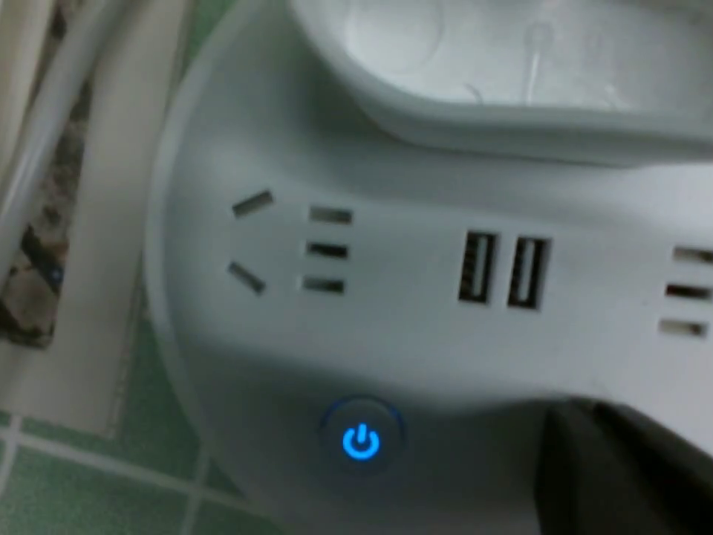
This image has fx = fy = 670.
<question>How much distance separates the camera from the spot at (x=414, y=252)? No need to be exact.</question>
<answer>5 in</answer>
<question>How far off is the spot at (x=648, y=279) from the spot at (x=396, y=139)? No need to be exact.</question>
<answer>2 in</answer>
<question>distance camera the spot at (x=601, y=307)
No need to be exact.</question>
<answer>5 in</answer>
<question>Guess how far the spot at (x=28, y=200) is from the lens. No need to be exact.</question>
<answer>5 in</answer>
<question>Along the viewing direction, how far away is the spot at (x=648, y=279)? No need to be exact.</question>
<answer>5 in</answer>
